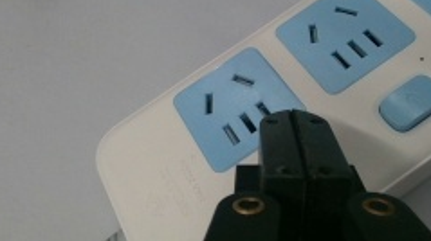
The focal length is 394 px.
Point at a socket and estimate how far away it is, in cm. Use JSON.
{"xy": [233, 106], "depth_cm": 12.6}
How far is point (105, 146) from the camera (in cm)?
13.2
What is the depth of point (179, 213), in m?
0.114
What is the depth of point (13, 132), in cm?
18.2
